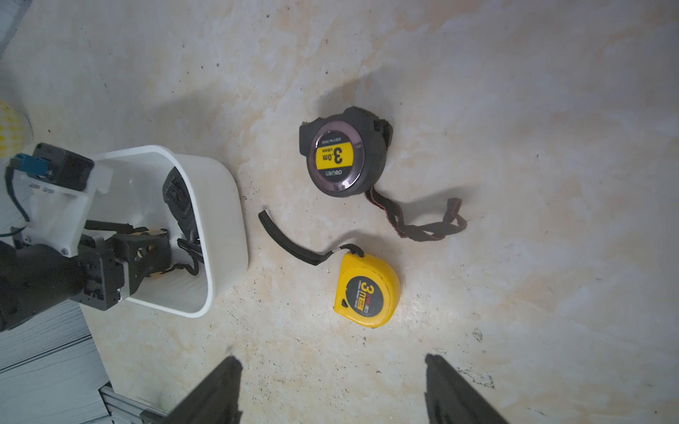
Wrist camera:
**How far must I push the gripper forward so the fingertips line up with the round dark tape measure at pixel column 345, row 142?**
Around 11.4 centimeters.

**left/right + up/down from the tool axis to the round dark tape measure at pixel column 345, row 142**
0.6 centimeters right; 6.1 centimeters up.

